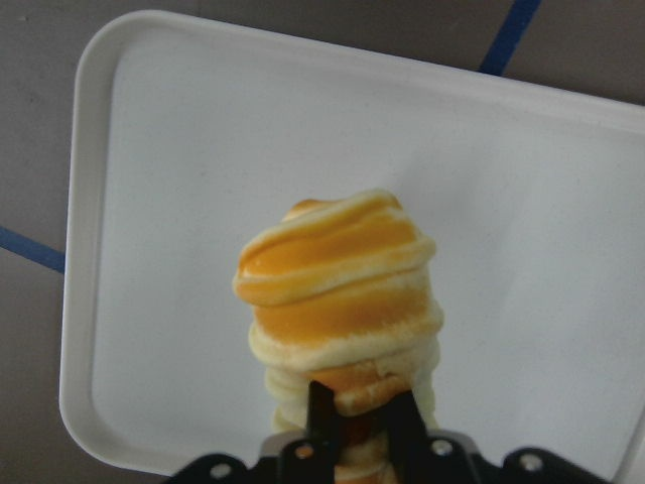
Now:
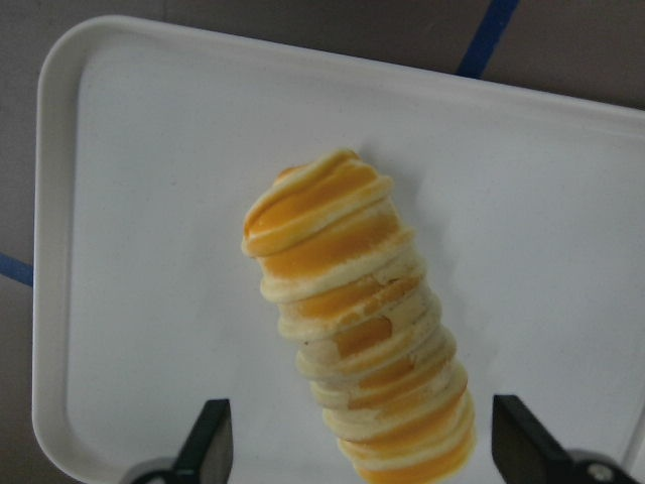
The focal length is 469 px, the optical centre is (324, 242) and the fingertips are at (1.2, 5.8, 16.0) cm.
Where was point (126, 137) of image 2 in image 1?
[158, 128]
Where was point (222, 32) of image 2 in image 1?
[253, 27]
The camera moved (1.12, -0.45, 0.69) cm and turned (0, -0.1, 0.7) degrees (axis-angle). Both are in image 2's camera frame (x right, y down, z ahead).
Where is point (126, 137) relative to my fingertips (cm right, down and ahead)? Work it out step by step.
Match in image 1: (158, 128)
Lens distortion: small
Without the rotation = (158, 128) rotated by (0, 0.1, -0.7) degrees = (158, 130)
Disparity in x = 158 - 126 = 32 px
Pixels from centre = 158 - 324 = -166 px
Depth = (focal length × move right - pixels from centre × move ahead) / disparity = (469 × 1.12 - (-166) × 0.69) / 32 = (525.28 - (-114.54)) / 32 = 639.82 / 32 = 20.0 cm
Right of the camera = (x - centre x) × depth / focal length = (126 - 324) × 20.0 / 469 = -8.4 cm
Down from the camera = (y - centre y) × depth / focal length = (137 - 242) × 20.0 / 469 = -4.5 cm
From the fingertips = (right, down, depth) - fingertips = (-8.4, -4.5, 20.0) - (1.2, 5.8, 16.0) = (-9.6, -10.3, 4.0) cm
Between the fingers? no
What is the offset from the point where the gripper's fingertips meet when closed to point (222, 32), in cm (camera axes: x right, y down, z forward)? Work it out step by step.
Match in image 1: (253, 27)
Lens distortion: small
Without the rotation = (253, 27) rotated by (0, 0.1, -0.7) degrees = (251, 28)
Disparity in x = 251 - 222 = 29 px
Pixels from centre = 251 - 324 = -73 px
Depth = (focal length × move right - pixels from centre × move ahead) / disparity = (469 × 1.12 - (-73) × 0.69) / 29 = (525.28 - (-50.37)) / 29 = 575.65 / 29 = 19.8 cm
Right of the camera = (x - centre x) × depth / focal length = (222 - 324) × 19.8 / 469 = -4.3 cm
Down from the camera = (y - centre y) × depth / focal length = (32 - 242) × 19.8 / 469 = -8.9 cm
From the fingertips = (right, down, depth) - fingertips = (-4.3, -8.9, 19.8) - (1.2, 5.8, 16.0) = (-5.5, -14.7, 3.8) cm
Between the fingers? no
